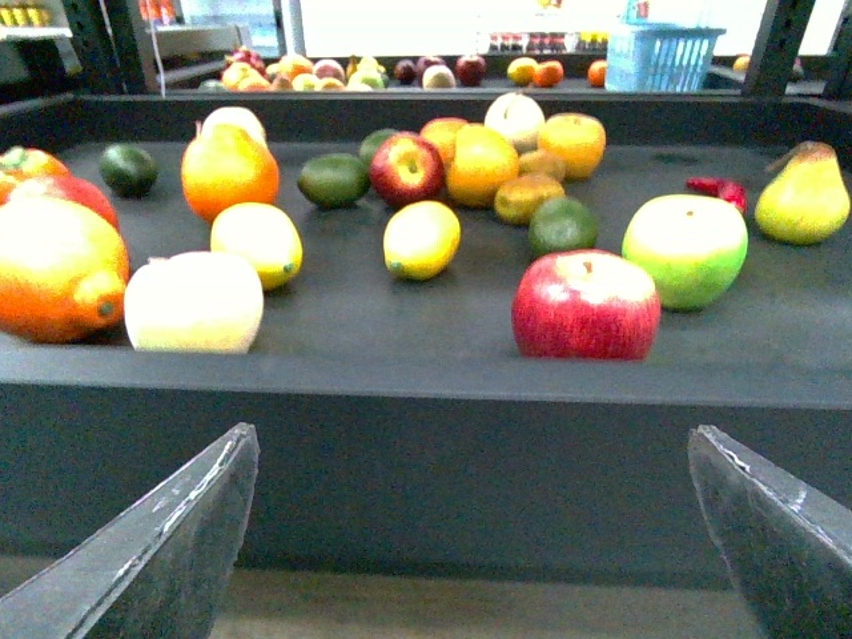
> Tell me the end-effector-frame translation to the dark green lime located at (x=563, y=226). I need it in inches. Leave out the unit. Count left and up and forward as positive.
[-4.3, -3.3, +14.2]
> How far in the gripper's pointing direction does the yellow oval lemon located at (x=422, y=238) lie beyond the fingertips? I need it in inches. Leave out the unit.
13.0
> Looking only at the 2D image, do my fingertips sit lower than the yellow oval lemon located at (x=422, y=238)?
yes
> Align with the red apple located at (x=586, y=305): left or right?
right
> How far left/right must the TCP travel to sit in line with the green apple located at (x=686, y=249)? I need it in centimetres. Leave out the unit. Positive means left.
-16.8
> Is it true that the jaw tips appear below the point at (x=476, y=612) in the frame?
no
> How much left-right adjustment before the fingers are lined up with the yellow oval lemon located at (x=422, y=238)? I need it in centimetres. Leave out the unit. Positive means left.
+1.2
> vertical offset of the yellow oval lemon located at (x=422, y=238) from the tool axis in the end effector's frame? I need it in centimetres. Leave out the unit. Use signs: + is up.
-8.4
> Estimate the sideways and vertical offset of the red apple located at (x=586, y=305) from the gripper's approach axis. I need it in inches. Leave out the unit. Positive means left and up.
[-2.9, -2.3]
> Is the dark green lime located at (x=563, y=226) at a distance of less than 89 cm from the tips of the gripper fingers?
yes
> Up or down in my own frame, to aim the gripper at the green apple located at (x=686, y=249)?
down
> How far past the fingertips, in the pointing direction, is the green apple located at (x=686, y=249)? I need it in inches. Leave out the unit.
10.3
